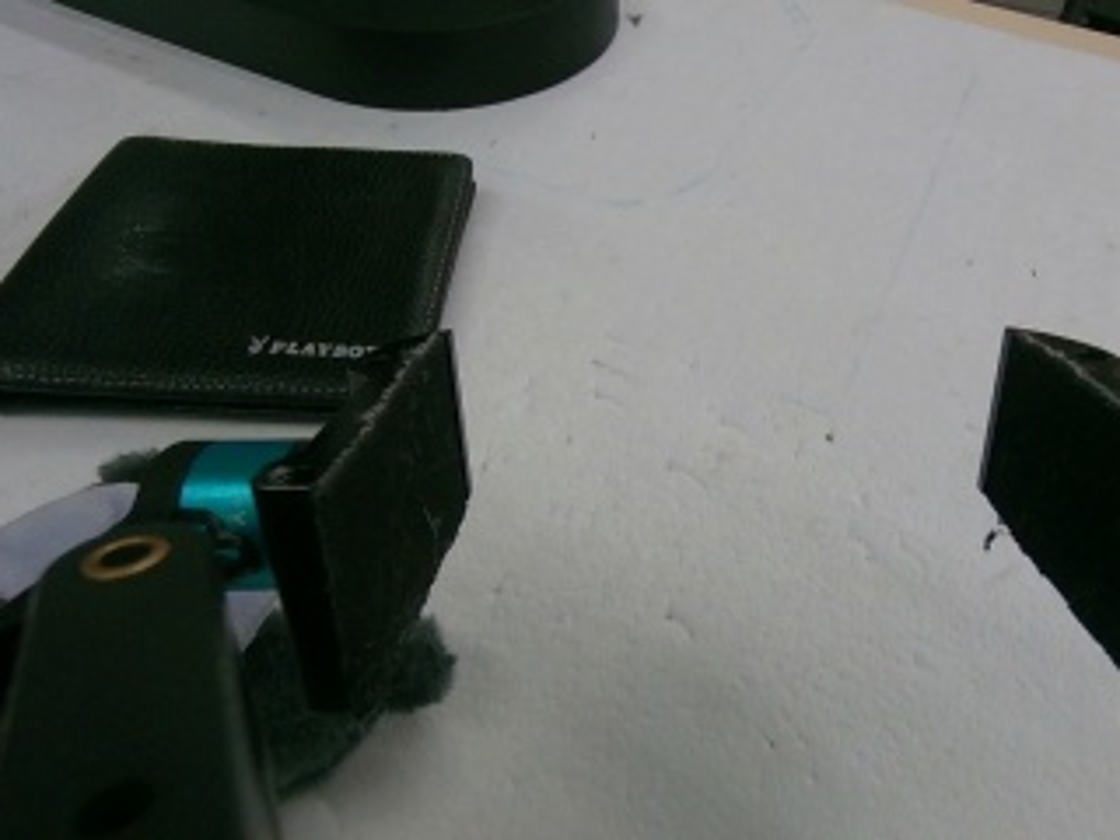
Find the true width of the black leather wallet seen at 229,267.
About 111 mm.

